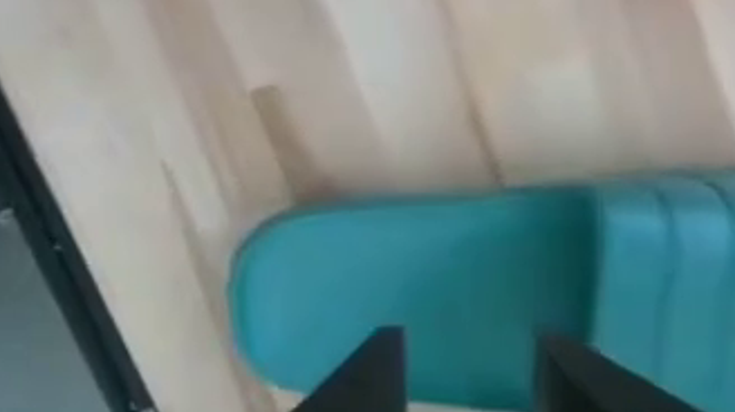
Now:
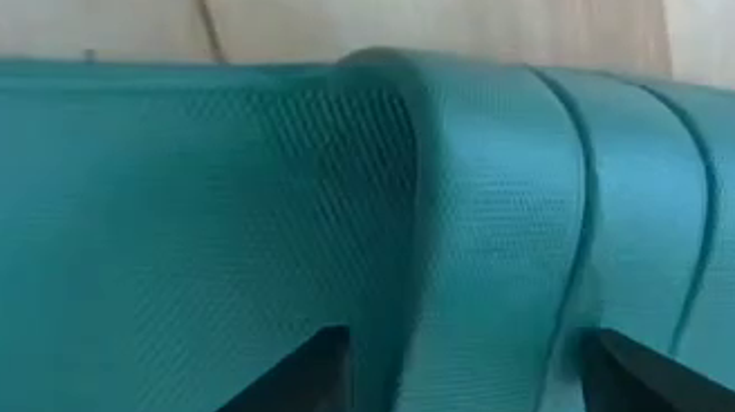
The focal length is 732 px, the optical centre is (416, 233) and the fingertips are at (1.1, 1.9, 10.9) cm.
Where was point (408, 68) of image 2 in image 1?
[589, 190]
